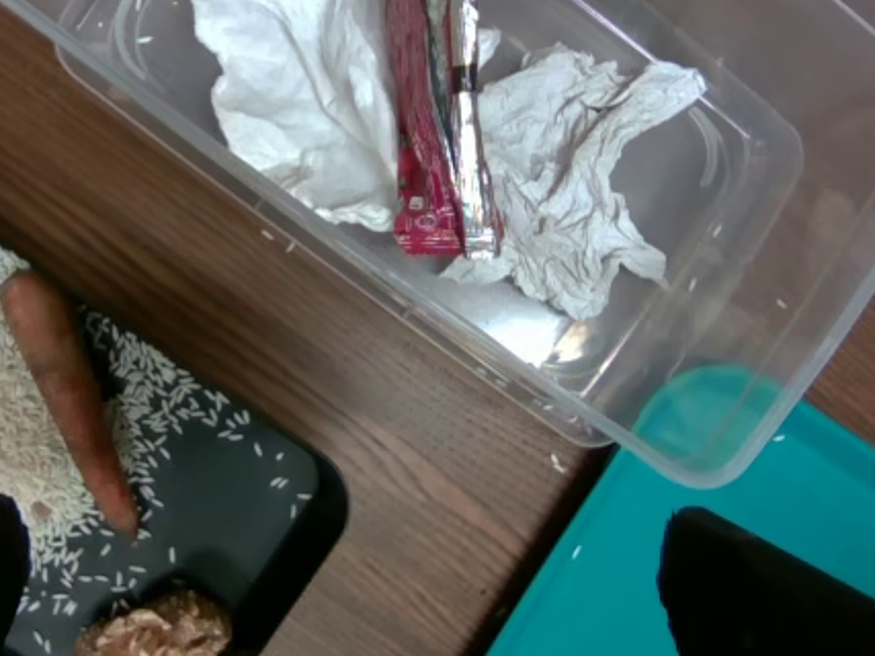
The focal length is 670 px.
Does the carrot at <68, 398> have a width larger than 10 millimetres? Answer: Yes
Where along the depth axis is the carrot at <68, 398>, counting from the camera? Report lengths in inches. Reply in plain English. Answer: The distance from the camera to the carrot at <68, 398> is 11.0 inches.
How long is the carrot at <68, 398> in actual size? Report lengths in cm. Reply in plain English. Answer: The overall length of the carrot at <68, 398> works out to 11.9 centimetres.
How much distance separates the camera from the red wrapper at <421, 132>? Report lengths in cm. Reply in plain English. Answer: The red wrapper at <421, 132> lies at roughly 26.2 centimetres from the camera.
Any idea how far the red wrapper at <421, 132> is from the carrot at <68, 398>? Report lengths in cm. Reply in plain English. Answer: Straight-line distance, the red wrapper at <421, 132> to the carrot at <68, 398>: 18.2 centimetres.
